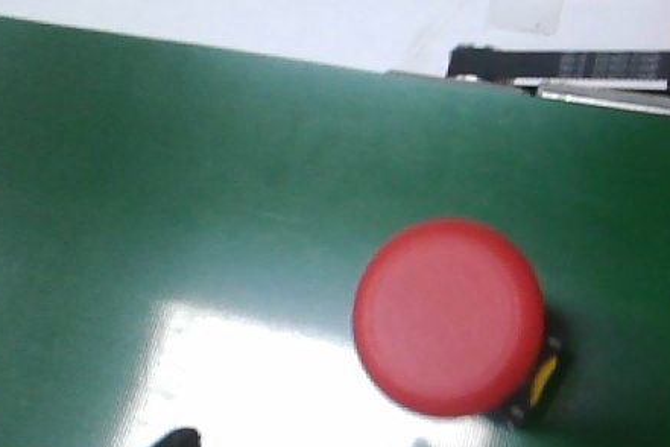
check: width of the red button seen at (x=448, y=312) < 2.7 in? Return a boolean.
true

